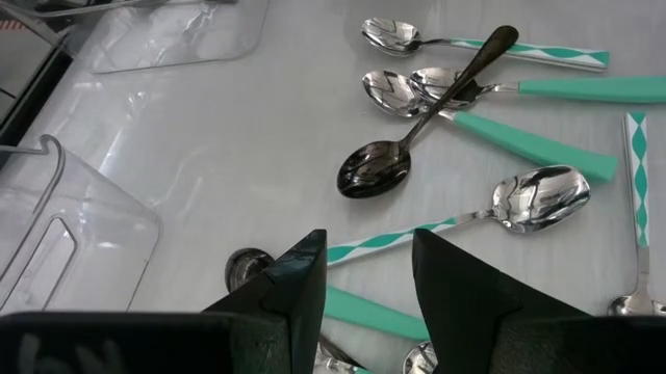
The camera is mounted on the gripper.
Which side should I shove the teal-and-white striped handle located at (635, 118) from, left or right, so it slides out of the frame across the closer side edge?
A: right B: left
B
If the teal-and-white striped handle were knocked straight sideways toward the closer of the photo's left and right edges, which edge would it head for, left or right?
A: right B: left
A
